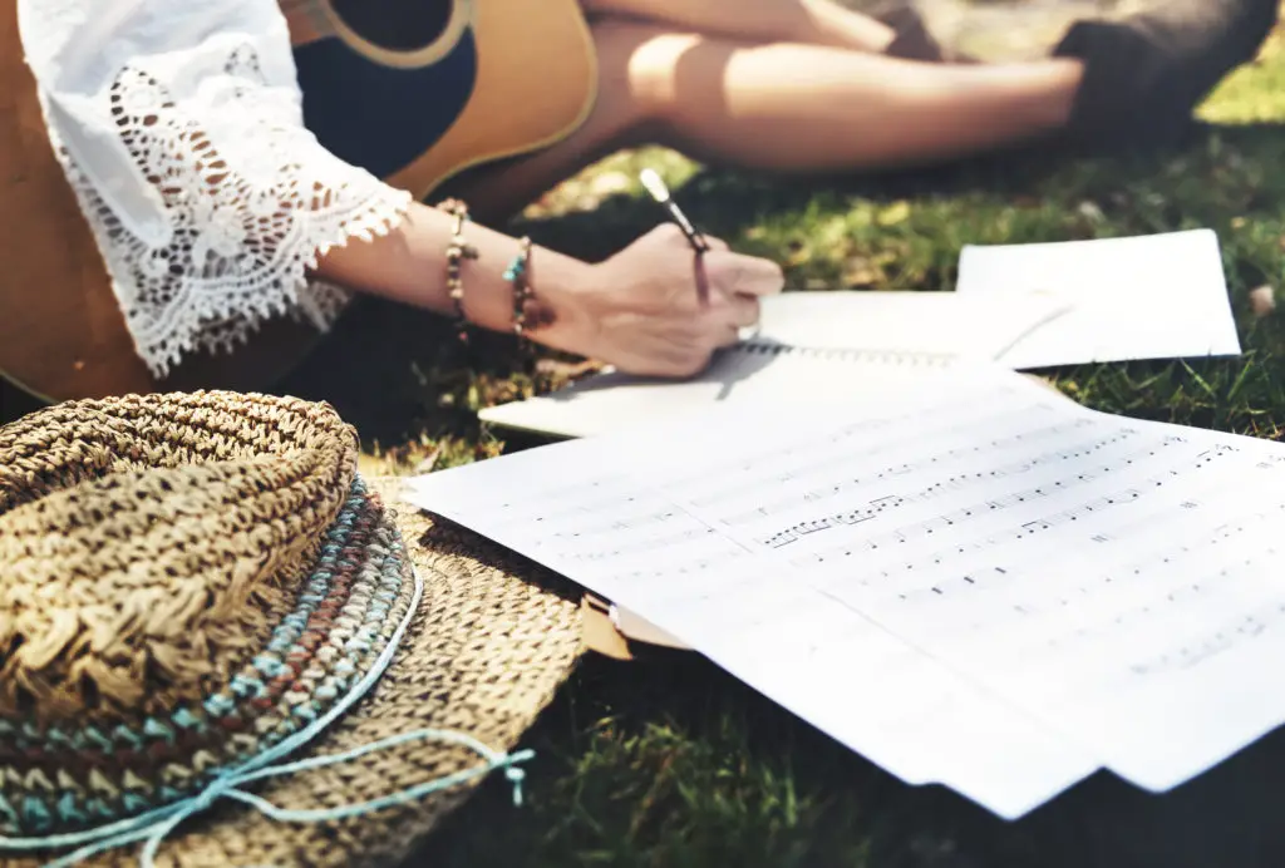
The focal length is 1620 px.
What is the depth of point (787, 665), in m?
0.56
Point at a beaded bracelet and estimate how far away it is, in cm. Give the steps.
Location: (458, 264)
Endpoints: (457, 200), (461, 341)
Apparent span = √((461 - 457)² + (341 - 200)²) = 141 px
Actual span ≈ 6.8 cm
Depth = focal length · actual span / apparent span = 1620 · 6.8 / 141 = 78.1 cm
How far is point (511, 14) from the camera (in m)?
0.91
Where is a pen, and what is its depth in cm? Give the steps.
Location: (673, 208)
Endpoints: (643, 169), (705, 252)
Apparent span = √((705 - 643)² + (252 - 169)²) = 104 px
Actual span ≈ 5.0 cm
Depth = focal length · actual span / apparent span = 1620 · 5.0 / 104 = 77.9 cm
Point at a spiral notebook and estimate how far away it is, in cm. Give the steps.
Location: (797, 359)
Endpoints: (483, 420), (1059, 302)
Apparent span = √((1059 - 483)² + (420 - 302)²) = 588 px
Actual span ≈ 28.1 cm
Depth = focal length · actual span / apparent span = 1620 · 28.1 / 588 = 77.4 cm
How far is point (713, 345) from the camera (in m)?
0.78
